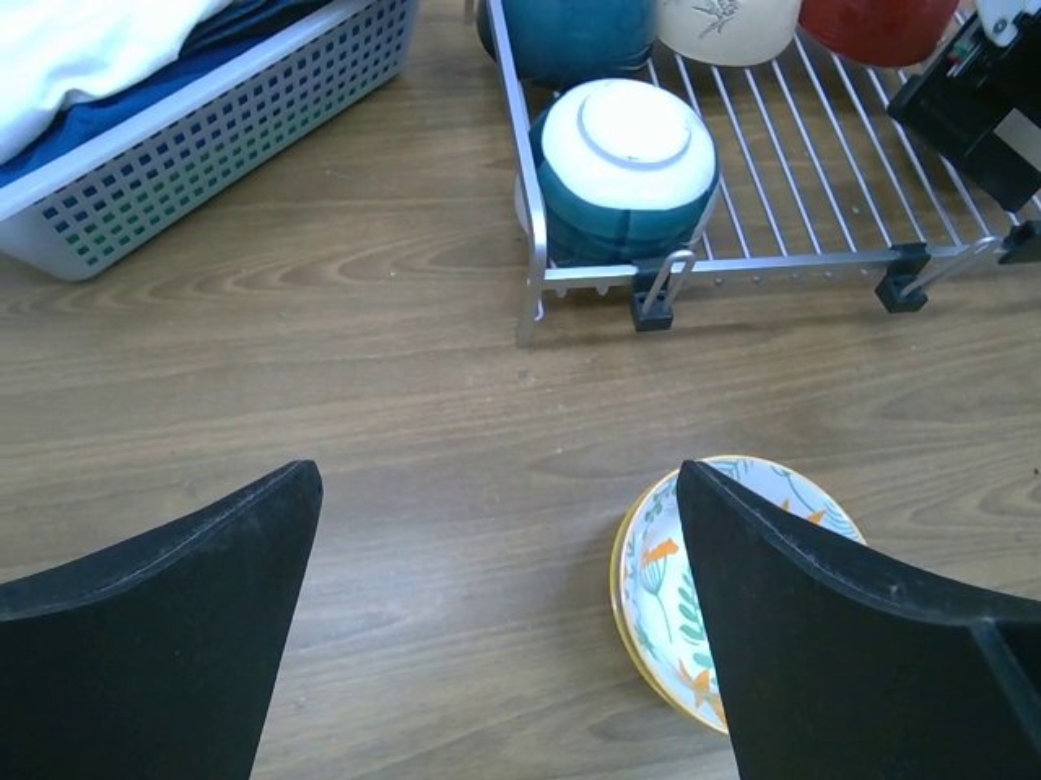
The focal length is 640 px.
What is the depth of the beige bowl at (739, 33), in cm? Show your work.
Actual size ~ 9.6 cm
Edges: (657, 33), (794, 33)
Size in the image = 794 - 657 = 137 px
Distance from the camera = focal length * actual size / size in the image = 640 * 9.6 / 137 = 44.8 cm
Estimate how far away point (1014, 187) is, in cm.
34.4
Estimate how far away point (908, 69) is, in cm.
51.9
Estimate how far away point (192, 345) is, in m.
0.37
